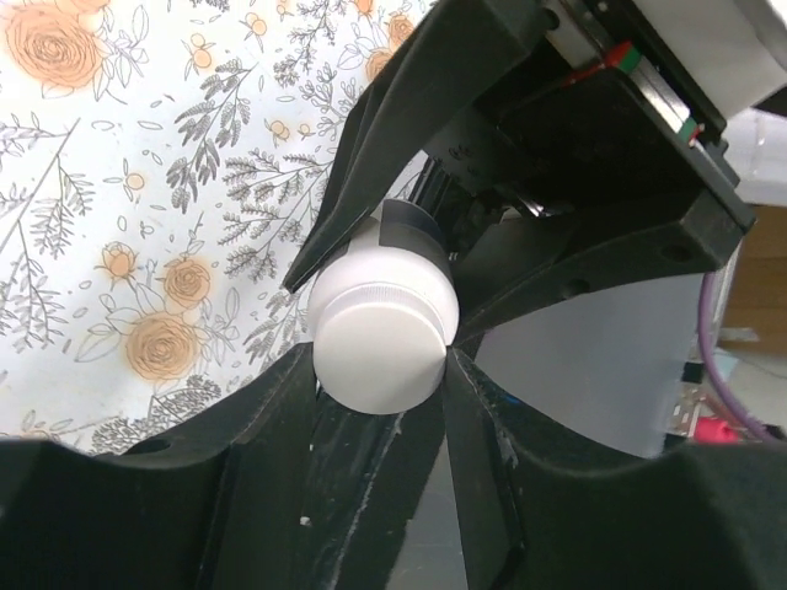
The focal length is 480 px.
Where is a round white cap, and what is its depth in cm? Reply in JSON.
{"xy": [378, 334], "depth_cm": 13.5}
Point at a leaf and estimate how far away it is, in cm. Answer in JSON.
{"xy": [96, 344], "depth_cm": 26.6}
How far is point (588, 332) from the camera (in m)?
0.54
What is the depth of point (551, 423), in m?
0.09
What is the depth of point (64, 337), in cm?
25.8
